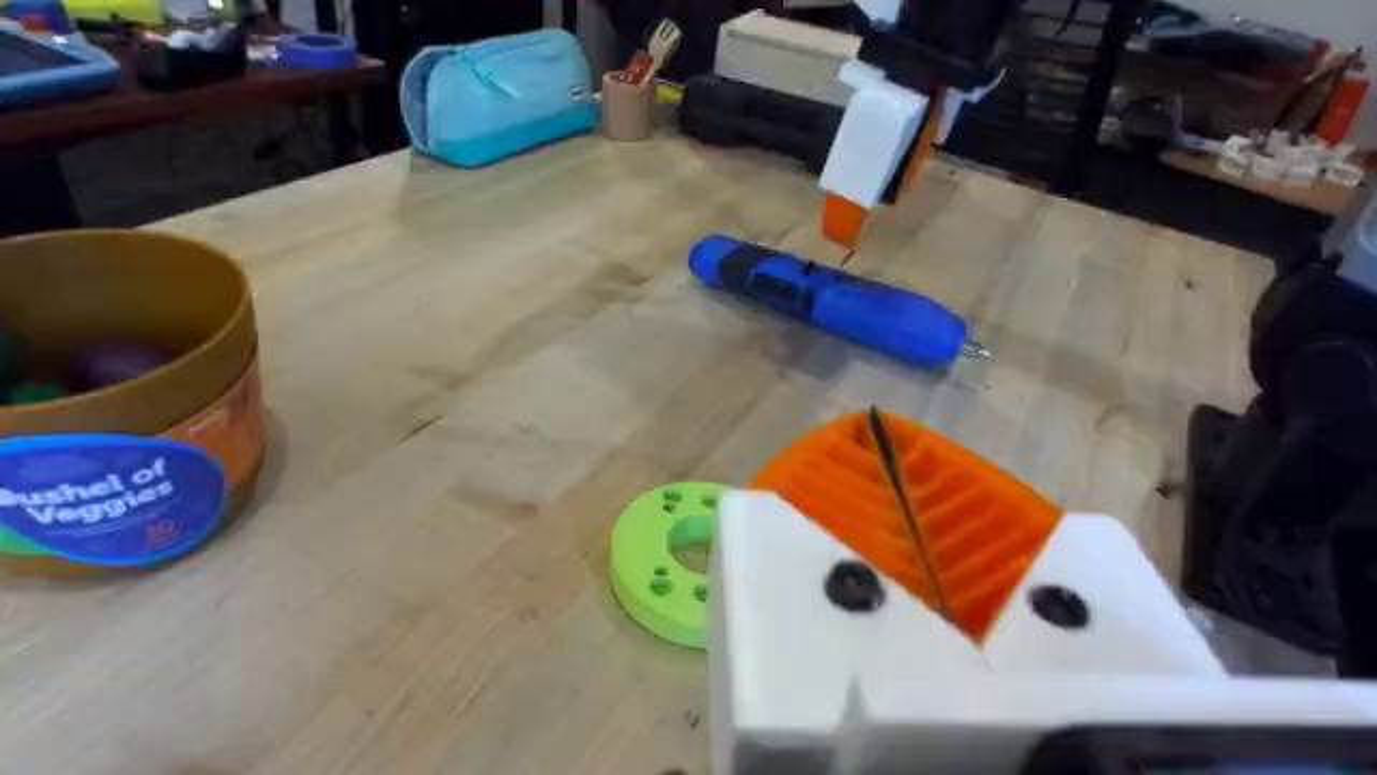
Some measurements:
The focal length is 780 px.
- How wide should I open the fingers to get around the screwdriver? A rough figure will do.
- 43 mm
- Can u tell how long the screwdriver is
A rough figure will do.
- 227 mm
- The screwdriver is how far from the camera? A rough figure will do.
- 544 mm
